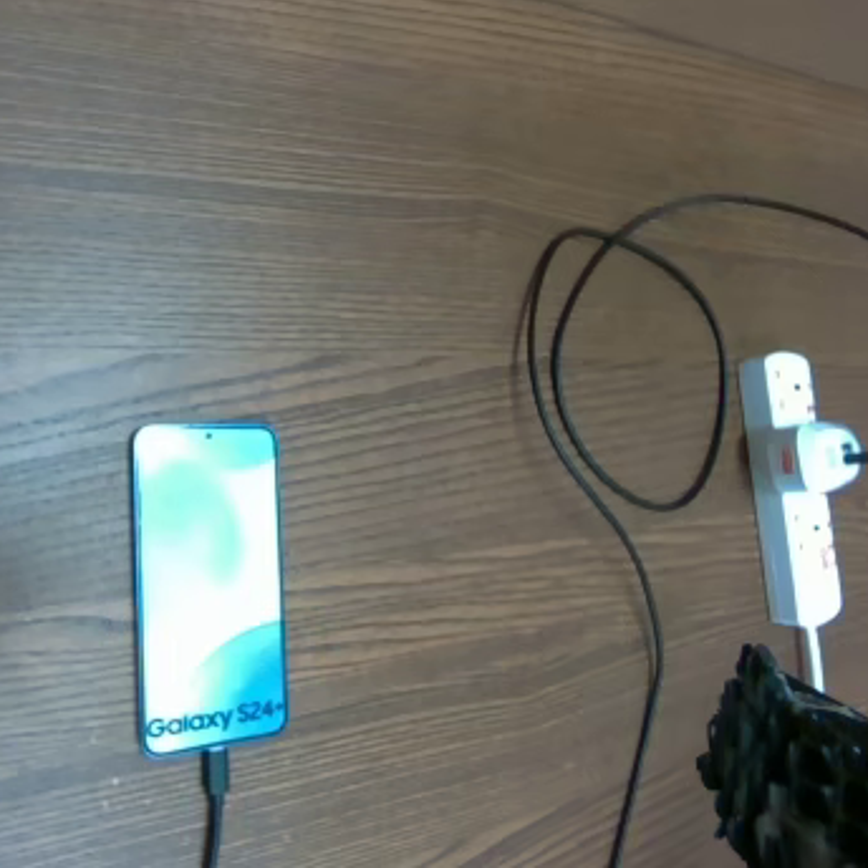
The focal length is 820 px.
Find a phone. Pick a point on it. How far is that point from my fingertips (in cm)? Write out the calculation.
Where the fingertips would meet: pixel (334, 705), depth ≈ 9.5 cm
Phone: pixel (208, 561), depth ≈ 40.8 cm
Forward = object depth - fingertip depth = 40.8 - 9.5 = 31.3 cm
Right of the fingertips ≈ -6.6 cm
Down from the fingertips ≈ 3.9 cm
Straight-line distance = √(forward² + right² + down²) = √(31.3² + (-6.6)² + 3.9²) = 32.2 cm
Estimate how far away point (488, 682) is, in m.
0.49
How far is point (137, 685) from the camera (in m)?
0.39
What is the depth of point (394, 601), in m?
0.47
